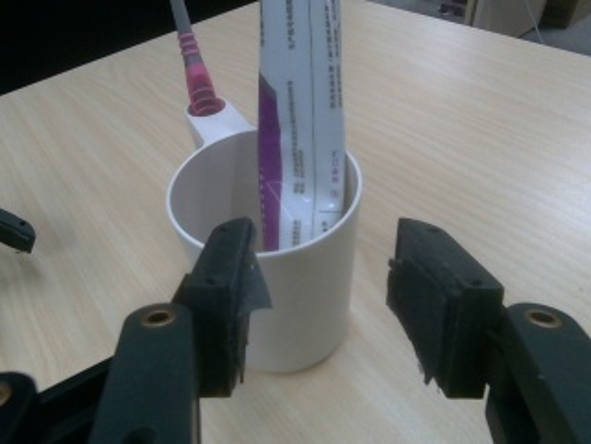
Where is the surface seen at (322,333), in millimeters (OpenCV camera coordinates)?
(12, 51, 183)

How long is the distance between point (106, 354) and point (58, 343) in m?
0.033

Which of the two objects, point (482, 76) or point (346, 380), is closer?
point (346, 380)

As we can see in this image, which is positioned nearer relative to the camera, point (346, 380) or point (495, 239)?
point (346, 380)

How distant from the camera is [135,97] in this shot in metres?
0.421

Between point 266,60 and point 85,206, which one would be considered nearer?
point 266,60

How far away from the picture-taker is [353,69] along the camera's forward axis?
16.71 inches

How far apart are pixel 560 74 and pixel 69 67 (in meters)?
0.596

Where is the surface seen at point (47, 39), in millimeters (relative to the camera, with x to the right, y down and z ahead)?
(-328, -240, 519)

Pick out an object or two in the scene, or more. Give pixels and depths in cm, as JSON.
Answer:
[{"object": "white-and-purple toothpaste tube", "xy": [303, 111], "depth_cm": 15.3}]

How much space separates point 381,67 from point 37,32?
441 mm

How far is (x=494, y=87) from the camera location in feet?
1.238

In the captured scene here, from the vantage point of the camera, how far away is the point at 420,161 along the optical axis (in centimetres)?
31.1

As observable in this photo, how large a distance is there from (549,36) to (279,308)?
7.612 ft

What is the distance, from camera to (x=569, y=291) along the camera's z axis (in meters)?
0.224

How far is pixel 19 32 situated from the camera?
1.636 ft

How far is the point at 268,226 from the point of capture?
17.6cm

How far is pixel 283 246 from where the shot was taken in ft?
0.571
